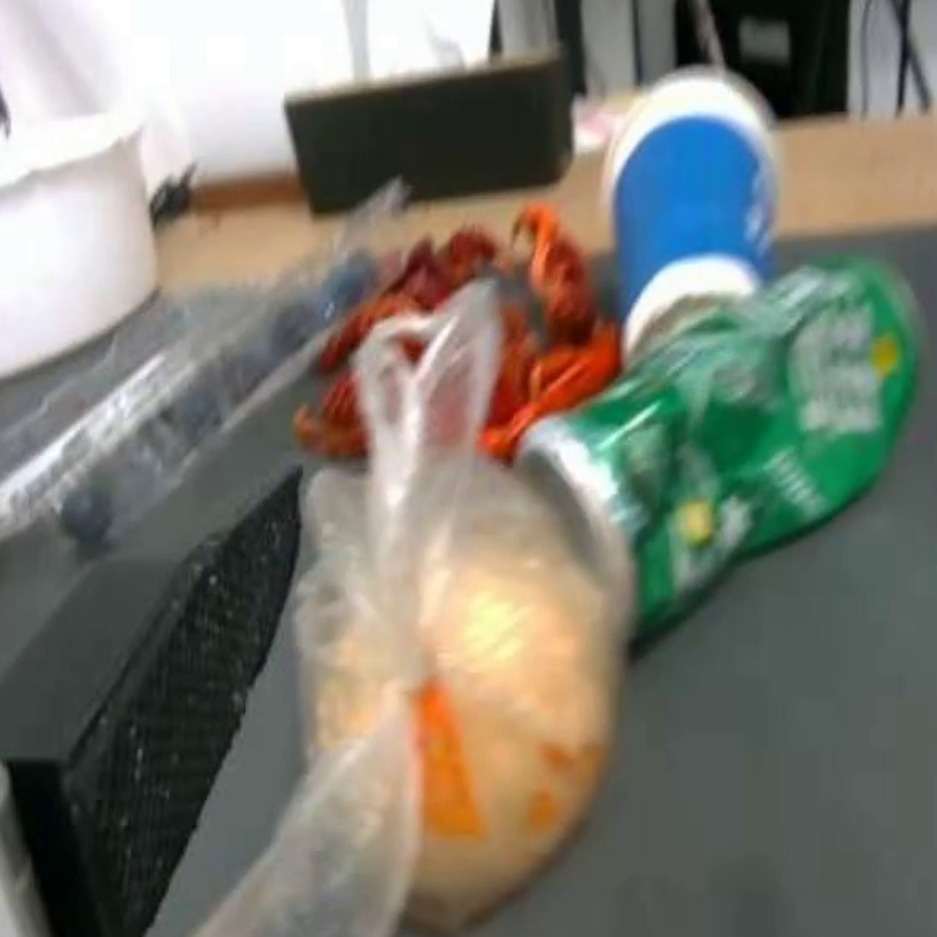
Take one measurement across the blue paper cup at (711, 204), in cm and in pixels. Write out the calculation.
True size ≈ 7.9 cm
Edges: (611, 217), (775, 196)
Apparent size = √((775 - 611)² + (217 - 196)²) = 165 px
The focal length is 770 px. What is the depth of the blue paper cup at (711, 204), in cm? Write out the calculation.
Distance = focal length · true size / apparent size = 770 · 7.9 / 165 = 36.9 cm
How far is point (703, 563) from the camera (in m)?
0.239
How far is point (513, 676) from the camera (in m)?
0.177
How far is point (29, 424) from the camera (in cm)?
43.1
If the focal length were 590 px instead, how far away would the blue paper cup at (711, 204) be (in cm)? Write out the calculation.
Distance = focal length · true size / apparent size = 590 · 7.9 / 165 = 28.2 cm
